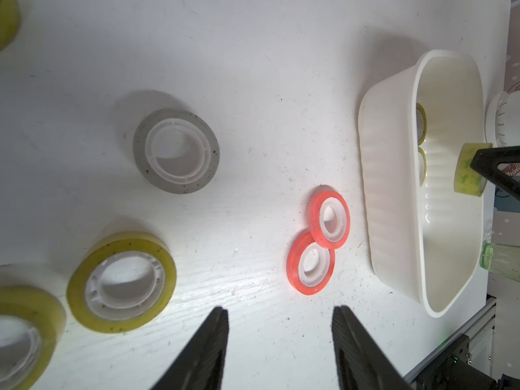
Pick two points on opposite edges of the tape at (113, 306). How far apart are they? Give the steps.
Real span: about 4.7 cm
Opposite edges: (86, 257), (161, 311)
Span in the image = sqrt((161 - 86)^2 + (311 - 257)^2) = 92 px
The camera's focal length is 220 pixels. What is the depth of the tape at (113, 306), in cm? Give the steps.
Distance from the camera = focal length * real span / span in the image = 220 * 4.7 / 92 = 11.2 cm
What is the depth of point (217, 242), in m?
0.16
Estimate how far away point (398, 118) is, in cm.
18.5
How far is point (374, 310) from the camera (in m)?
0.28
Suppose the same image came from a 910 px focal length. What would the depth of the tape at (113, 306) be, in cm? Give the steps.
Distance from the camera = focal length * real span / span in the image = 910 * 4.7 / 92 = 46.5 cm
